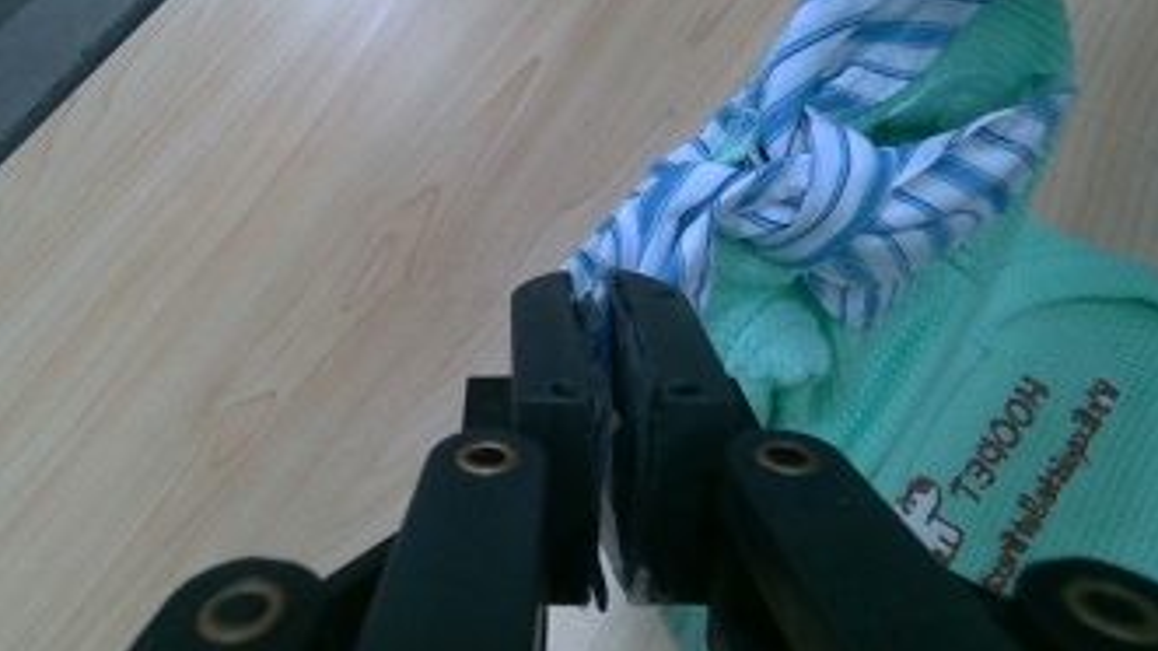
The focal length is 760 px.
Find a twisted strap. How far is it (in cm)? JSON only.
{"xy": [851, 208], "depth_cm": 10.1}
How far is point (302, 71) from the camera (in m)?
0.330
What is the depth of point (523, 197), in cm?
28.6
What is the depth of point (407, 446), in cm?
25.3
